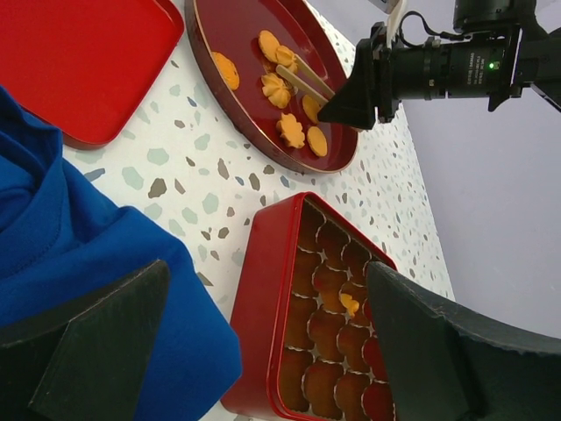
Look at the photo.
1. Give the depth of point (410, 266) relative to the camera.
~0.592 meters.
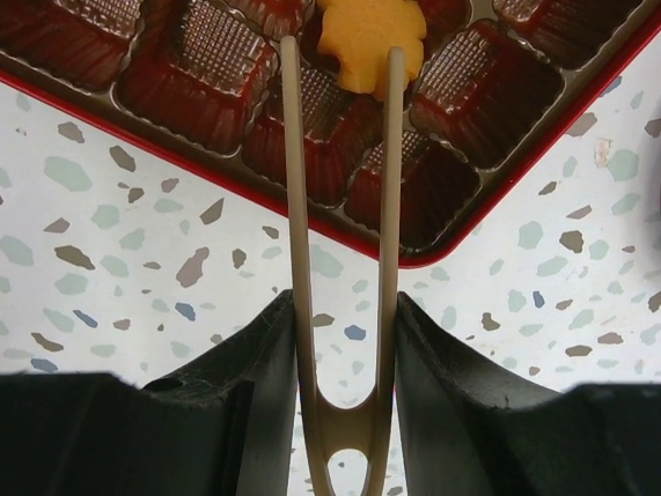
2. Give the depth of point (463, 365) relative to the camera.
~0.086 meters.
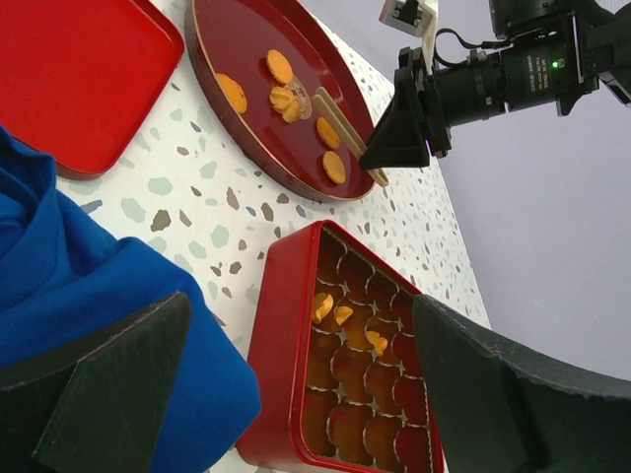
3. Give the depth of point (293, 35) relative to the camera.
~0.524 meters.
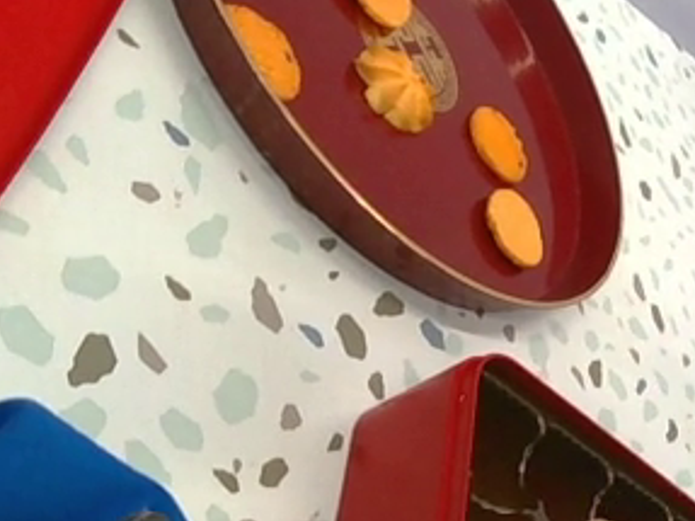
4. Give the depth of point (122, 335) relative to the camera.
~0.299 meters.
